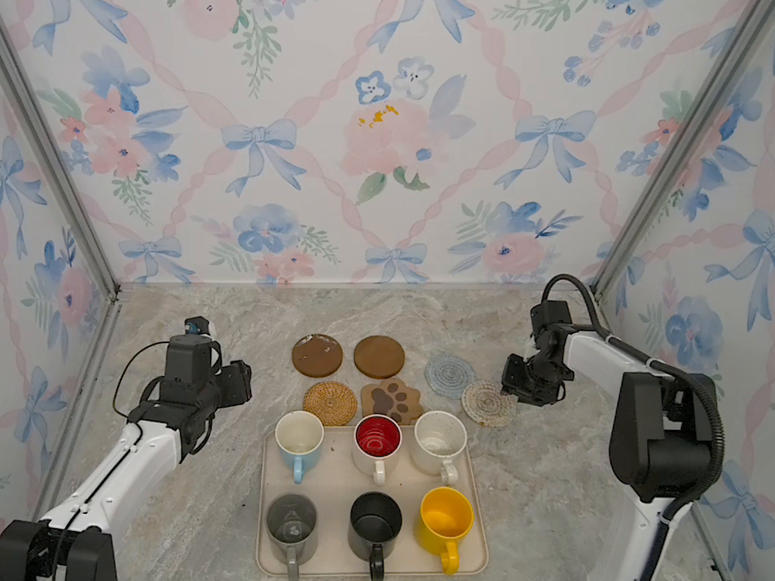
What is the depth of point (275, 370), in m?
1.082
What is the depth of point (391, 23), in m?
0.834
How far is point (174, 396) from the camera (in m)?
0.677
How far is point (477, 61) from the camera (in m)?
0.874
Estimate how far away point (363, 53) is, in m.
0.868
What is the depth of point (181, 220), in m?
1.124
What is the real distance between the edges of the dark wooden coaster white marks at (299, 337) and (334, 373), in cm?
10.9
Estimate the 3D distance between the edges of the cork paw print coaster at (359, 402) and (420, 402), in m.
0.122
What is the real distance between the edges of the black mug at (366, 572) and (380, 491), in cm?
12.8
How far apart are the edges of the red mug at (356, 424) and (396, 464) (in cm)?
10.2
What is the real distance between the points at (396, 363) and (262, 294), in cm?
36.4
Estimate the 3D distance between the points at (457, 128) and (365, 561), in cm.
78.8
